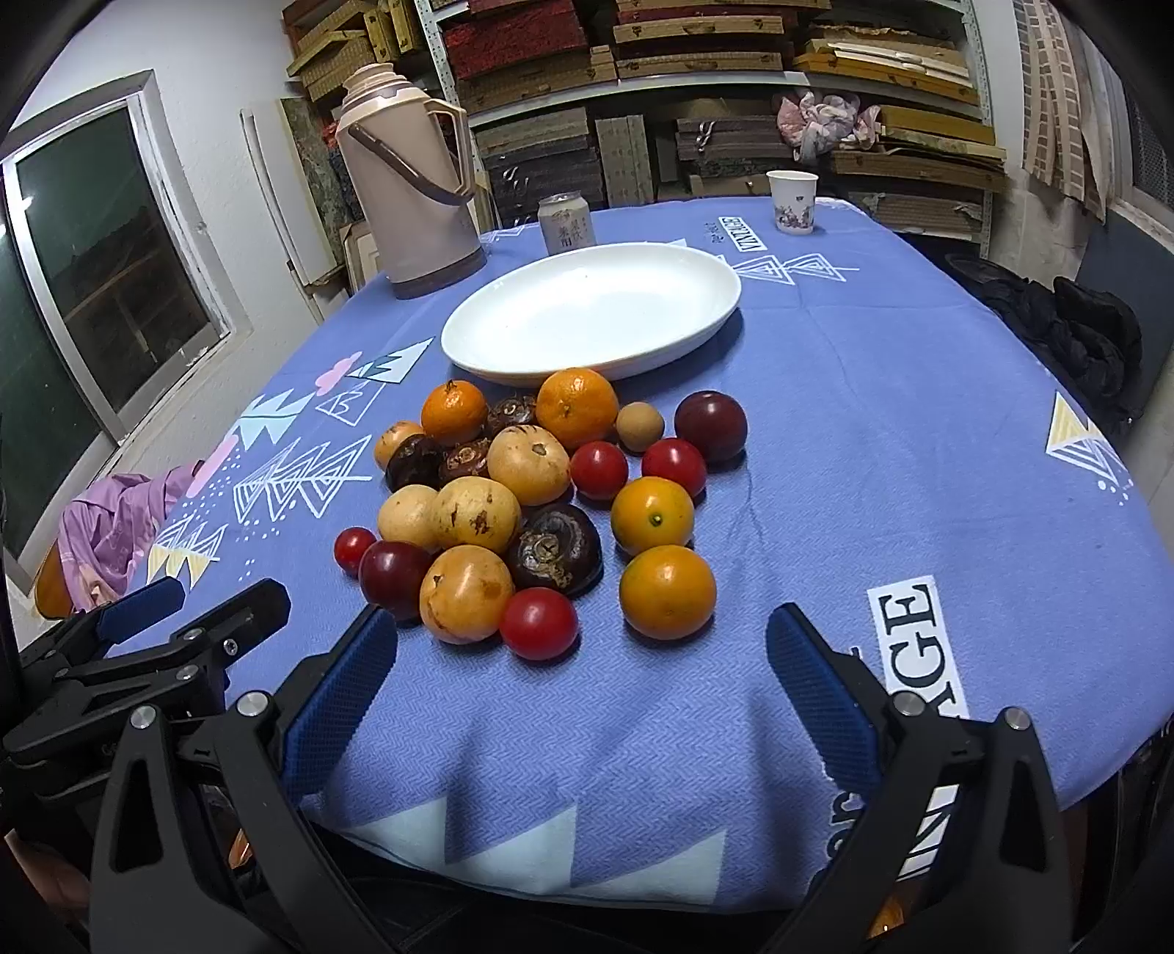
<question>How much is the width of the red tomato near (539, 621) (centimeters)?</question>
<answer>3.1 cm</answer>
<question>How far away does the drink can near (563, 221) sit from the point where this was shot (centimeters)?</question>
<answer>48.3 cm</answer>
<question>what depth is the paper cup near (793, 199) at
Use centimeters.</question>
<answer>45.7 cm</answer>
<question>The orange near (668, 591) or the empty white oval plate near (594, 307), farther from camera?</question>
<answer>the empty white oval plate</answer>
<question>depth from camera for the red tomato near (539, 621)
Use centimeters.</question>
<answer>16.8 cm</answer>
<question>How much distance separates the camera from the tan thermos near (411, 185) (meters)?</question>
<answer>0.482 m</answer>
